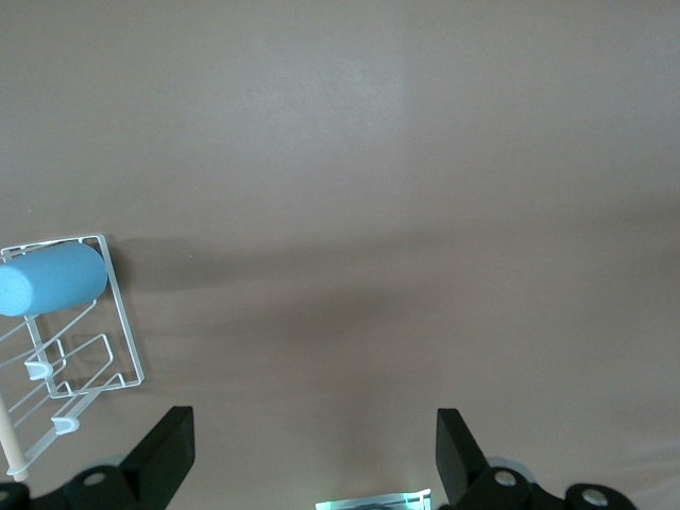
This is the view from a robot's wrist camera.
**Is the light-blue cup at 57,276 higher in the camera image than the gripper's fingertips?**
yes

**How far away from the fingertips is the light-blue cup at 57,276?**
~42.9cm

